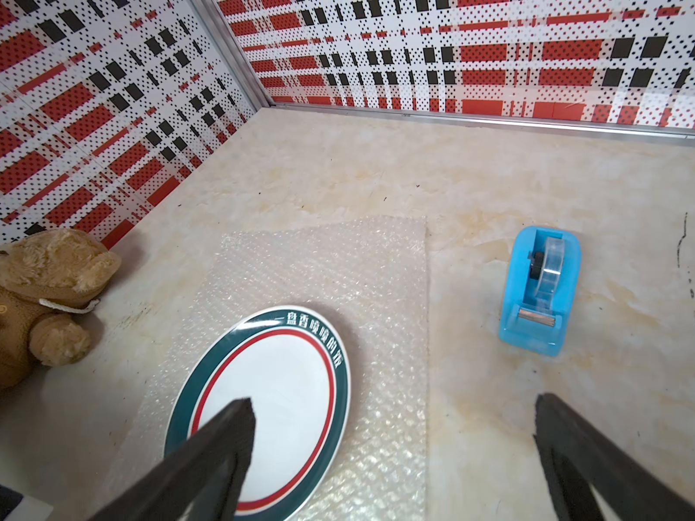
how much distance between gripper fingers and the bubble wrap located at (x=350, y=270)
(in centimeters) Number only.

26.9

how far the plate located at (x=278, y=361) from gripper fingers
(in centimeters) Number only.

24.7

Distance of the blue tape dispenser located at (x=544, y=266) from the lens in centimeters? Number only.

24.5

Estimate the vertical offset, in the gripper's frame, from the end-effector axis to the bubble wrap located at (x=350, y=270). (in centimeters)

down 8.5

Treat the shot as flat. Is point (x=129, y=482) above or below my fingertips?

below

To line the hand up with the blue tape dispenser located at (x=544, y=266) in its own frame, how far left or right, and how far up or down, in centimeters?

right 13.1 / down 2.8

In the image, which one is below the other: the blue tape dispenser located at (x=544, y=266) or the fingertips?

the fingertips

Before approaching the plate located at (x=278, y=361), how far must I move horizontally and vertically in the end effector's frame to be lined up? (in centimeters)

left 11.6 / down 14.1

